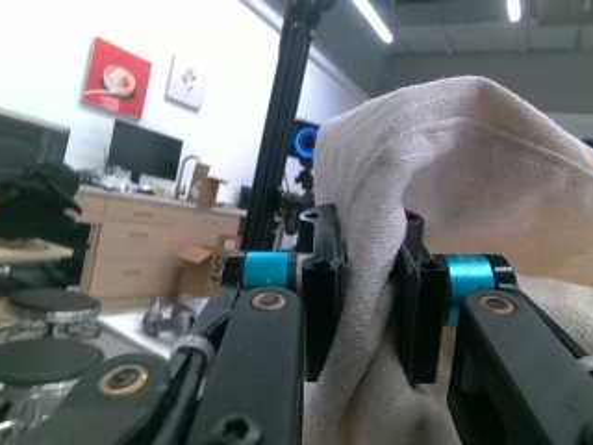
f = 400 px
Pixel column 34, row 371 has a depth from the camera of 110 centimeters.
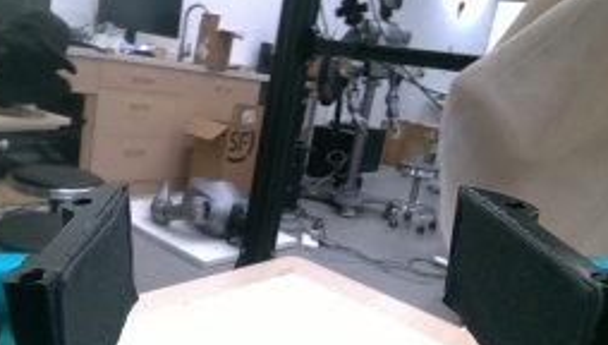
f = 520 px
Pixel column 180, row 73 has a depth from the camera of 325 centimeters.
